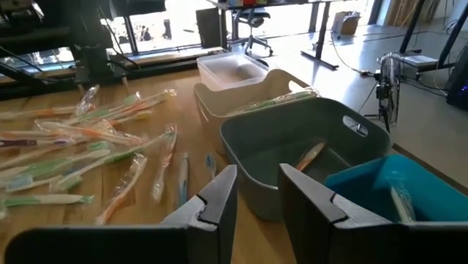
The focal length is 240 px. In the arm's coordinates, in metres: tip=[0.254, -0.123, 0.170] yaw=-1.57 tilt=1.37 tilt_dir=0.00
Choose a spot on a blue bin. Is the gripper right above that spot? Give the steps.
Blue bin: pixel (361, 183)
Going straight down, the gripper lands: below the picture
Error right in the picture ~ 0.143 m
Error up in the picture ~ 0.137 m
Picture right, in the arm's axes = (cos(yaw), sin(yaw)) = (cos(-1.57), sin(-1.57)) = (0.001, -1.000)
Picture up, in the arm's axes = (-sin(yaw), cos(yaw)) = (1.000, 0.001)
Move = error right * picture right + error up * picture up = 0.143 * (0.001, -1.000) + 0.137 * (1.000, 0.001) = (0.137, -0.143) m
Target = tip + move = (0.254, -0.123) + (0.137, -0.143) = (0.391, -0.266) m
Distance to move = sqrt(0.137**2 + (-0.143)**2) = 0.198 m
Lined up (within 0.02 m)? 0.198 >= 0.02, so no
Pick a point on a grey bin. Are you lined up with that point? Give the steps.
Grey bin: pixel (268, 136)
Going straight down, the gripper lands: below the picture
Error right in the picture ~ 0.035 m
Error up in the picture ~ 0.237 m
Picture right, in the arm's axes = (cos(yaw), sin(yaw)) = (cos(-1.57), sin(-1.57)) = (0.001, -1.000)
Picture up, in the arm's axes = (-sin(yaw), cos(yaw)) = (1.000, 0.001)
Move = error right * picture right + error up * picture up = 0.035 * (0.001, -1.000) + 0.237 * (1.000, 0.001) = (0.237, -0.035) m
Target = tip + move = (0.254, -0.123) + (0.237, -0.035) = (0.491, -0.158) m
Distance to move = sqrt(0.237**2 + (-0.035)**2) = 0.240 m
Lined up (within 0.02 m)? 0.240 >= 0.02, so no
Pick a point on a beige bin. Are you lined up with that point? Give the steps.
Beige bin: pixel (216, 102)
Going straight down, the gripper lands: below the picture
Error right in the picture ~ -0.057 m
Error up in the picture ~ 0.350 m
Picture right, in the arm's axes = (cos(yaw), sin(yaw)) = (cos(-1.57), sin(-1.57)) = (0.001, -1.000)
Picture up, in the arm's axes = (-sin(yaw), cos(yaw)) = (1.000, 0.001)
Move = error right * picture right + error up * picture up = -0.057 * (0.001, -1.000) + 0.350 * (1.000, 0.001) = (0.350, 0.057) m
Target = tip + move = (0.254, -0.123) + (0.350, 0.057) = (0.604, -0.066) m
Distance to move = sqrt(0.350**2 + 0.057**2) = 0.355 m
Lined up (within 0.02 m)? 0.355 >= 0.02, so no
